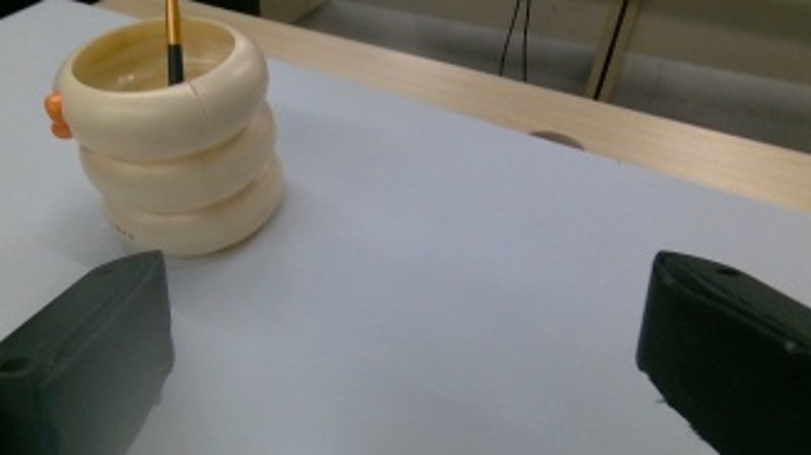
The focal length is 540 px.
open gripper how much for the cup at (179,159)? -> 9.6 cm.
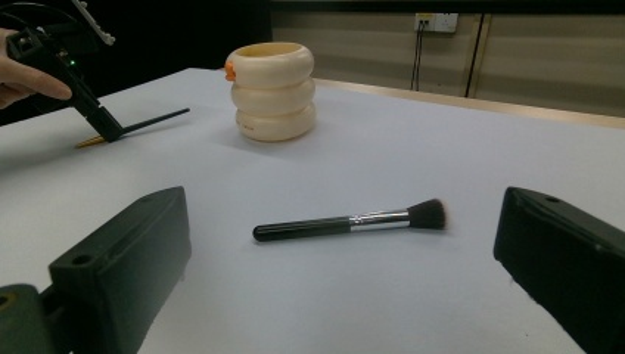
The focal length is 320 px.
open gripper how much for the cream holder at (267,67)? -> 9.4 cm.
